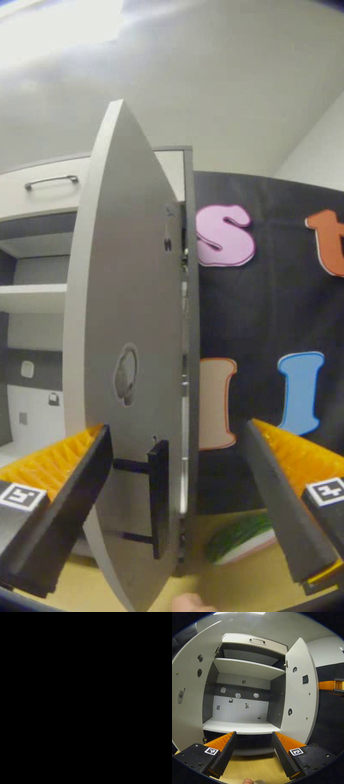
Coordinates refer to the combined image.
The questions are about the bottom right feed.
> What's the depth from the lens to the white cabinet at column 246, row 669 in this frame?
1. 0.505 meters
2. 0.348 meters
1. 0.505 meters
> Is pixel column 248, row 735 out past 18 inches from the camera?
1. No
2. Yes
2. Yes
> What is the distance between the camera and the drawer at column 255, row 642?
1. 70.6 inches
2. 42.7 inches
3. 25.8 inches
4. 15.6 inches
4. 15.6 inches
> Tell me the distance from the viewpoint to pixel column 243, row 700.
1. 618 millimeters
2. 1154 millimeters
1. 618 millimeters
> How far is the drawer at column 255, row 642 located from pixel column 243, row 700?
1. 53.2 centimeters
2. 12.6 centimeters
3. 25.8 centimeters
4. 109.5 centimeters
1. 53.2 centimeters
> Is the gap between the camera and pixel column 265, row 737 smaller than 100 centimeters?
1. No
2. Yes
2. Yes
